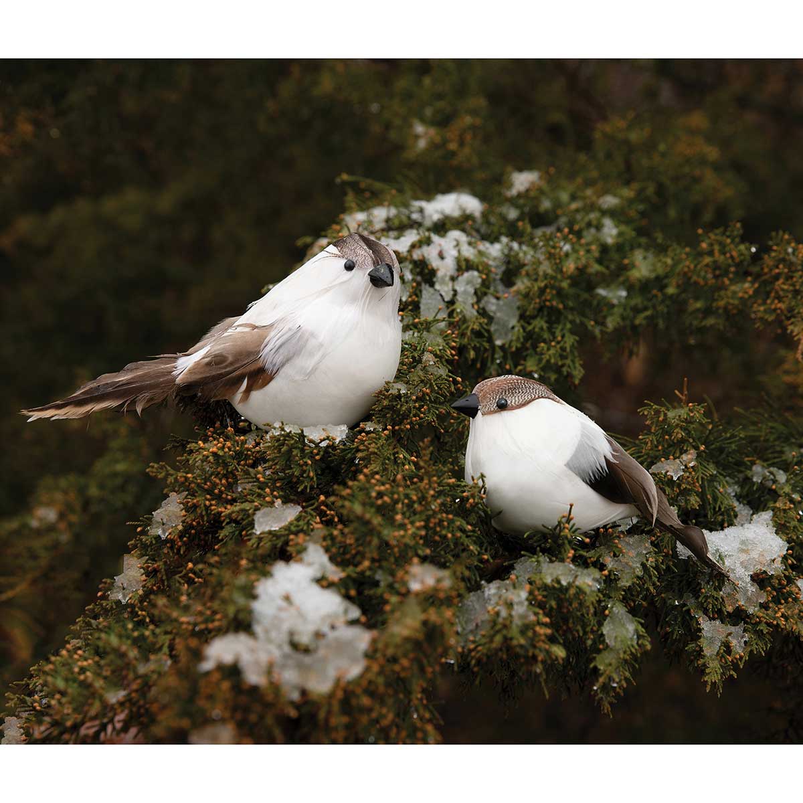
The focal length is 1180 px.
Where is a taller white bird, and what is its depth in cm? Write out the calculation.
Location: (280, 349)
Edges: (29, 420), (398, 301)
Size in the image = √((398 - 29)² + (420 - 301)²) = 388 px
Real size ≈ 15.0 cm
Distance from the camera = focal length × real size / size in the image = 1180 × 15.0 / 388 = 45.6 cm
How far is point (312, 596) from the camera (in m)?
0.379
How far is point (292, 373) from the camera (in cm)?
44.7
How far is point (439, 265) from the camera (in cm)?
56.0
